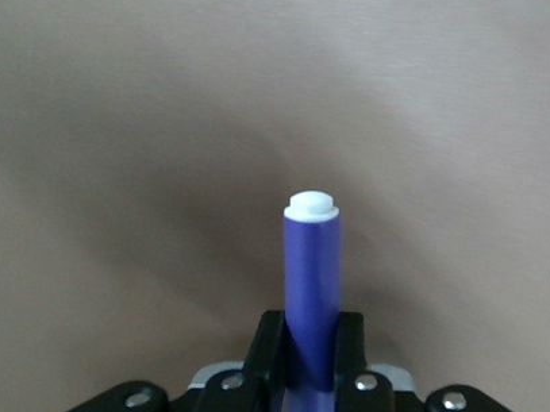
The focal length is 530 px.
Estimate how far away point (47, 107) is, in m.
0.146
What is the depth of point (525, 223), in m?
0.155
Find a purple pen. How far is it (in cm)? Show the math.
Location: (310, 212)
Endpoints: (288, 328), (334, 328)
Apparent size = 334 − 288 = 46 px
True size ≈ 1.3 cm
Distance from the camera = focal length × true size / apparent size = 530 × 1.3 / 46 = 15.0 cm
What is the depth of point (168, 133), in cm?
14.8
